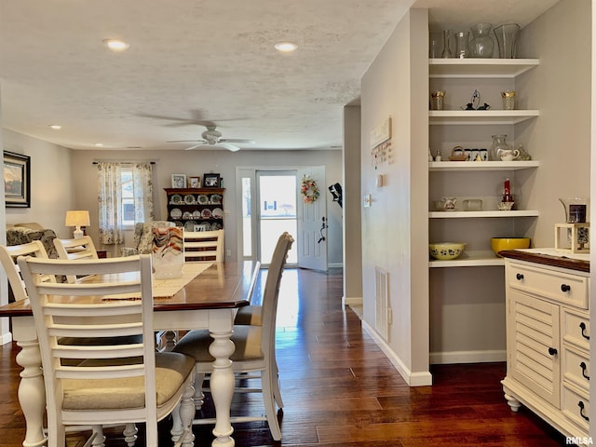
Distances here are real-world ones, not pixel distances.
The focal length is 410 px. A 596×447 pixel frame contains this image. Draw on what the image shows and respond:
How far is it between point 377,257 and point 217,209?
498cm

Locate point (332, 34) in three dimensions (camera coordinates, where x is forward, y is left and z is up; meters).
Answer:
(2.86, -0.25, 1.32)

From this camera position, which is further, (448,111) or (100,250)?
(100,250)

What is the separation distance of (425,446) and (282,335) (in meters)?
1.94

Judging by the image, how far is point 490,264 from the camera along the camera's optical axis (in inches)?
108

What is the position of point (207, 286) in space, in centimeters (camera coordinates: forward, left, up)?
(202, 45, -31)

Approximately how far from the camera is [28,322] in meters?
1.58

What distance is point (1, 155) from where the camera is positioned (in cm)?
369

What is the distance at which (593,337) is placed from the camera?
3.62ft

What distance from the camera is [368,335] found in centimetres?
364

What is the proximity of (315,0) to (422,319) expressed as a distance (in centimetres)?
207

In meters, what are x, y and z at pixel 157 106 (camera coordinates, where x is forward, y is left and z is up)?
(4.59, 1.58, 1.32)

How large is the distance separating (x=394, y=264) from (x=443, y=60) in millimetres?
1418

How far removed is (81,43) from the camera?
291 cm

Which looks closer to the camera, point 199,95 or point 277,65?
point 277,65

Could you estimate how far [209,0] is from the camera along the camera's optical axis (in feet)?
7.77

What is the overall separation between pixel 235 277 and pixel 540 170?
2.10 m

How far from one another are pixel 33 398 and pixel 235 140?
466cm

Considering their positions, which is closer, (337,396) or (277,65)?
(337,396)

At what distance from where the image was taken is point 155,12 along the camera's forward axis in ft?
8.17

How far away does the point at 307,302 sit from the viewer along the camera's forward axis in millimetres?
5105

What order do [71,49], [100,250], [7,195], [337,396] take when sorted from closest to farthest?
1. [337,396]
2. [71,49]
3. [7,195]
4. [100,250]

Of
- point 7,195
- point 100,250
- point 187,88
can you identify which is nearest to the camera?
point 187,88
